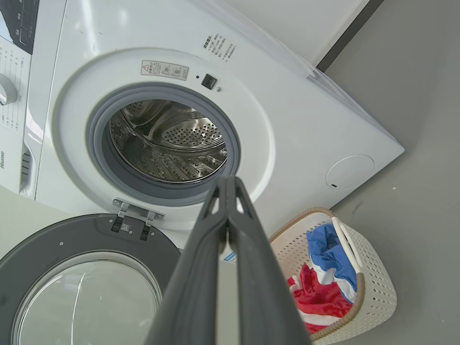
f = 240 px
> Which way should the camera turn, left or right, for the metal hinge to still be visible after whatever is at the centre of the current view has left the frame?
left
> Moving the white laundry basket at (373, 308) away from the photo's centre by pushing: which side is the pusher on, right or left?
left
